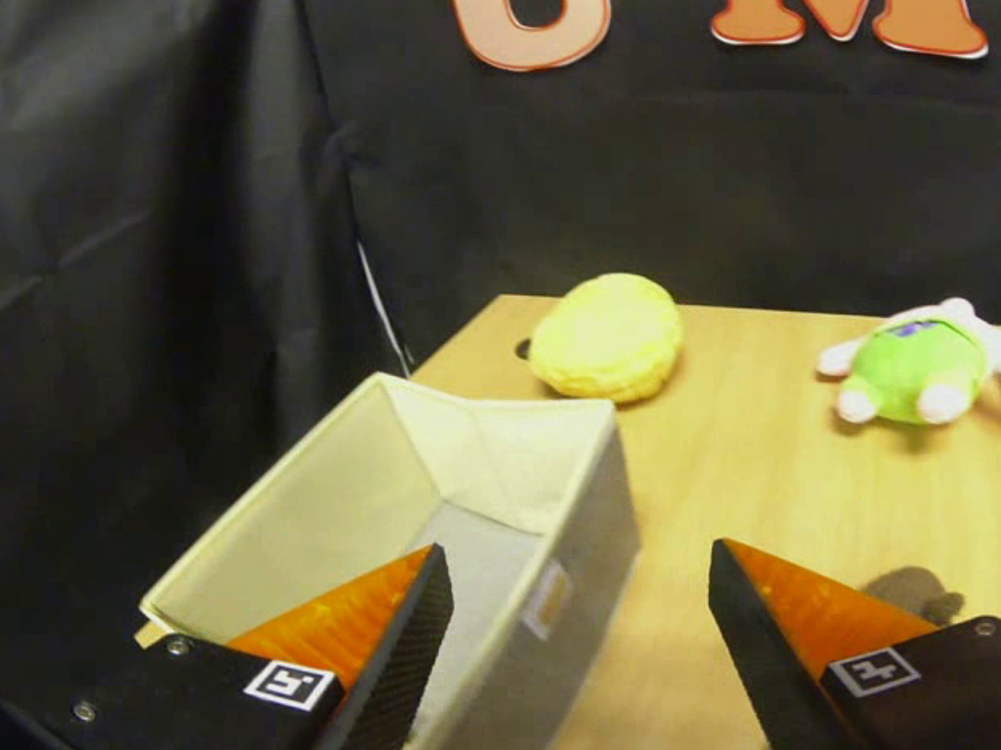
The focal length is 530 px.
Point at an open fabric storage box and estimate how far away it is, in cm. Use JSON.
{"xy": [494, 506], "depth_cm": 37.7}
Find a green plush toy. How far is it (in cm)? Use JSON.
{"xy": [919, 366], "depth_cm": 35.5}
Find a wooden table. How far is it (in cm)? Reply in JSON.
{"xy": [786, 492], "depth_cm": 38.6}
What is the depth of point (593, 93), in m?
0.66
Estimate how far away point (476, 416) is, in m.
0.32
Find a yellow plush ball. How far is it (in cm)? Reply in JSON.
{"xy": [606, 334], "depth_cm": 49.0}
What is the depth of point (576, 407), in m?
0.28
